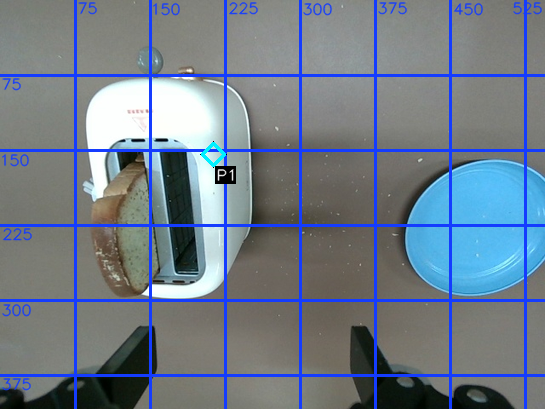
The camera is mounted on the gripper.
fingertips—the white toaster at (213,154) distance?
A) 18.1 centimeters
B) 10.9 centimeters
A) 18.1 centimeters

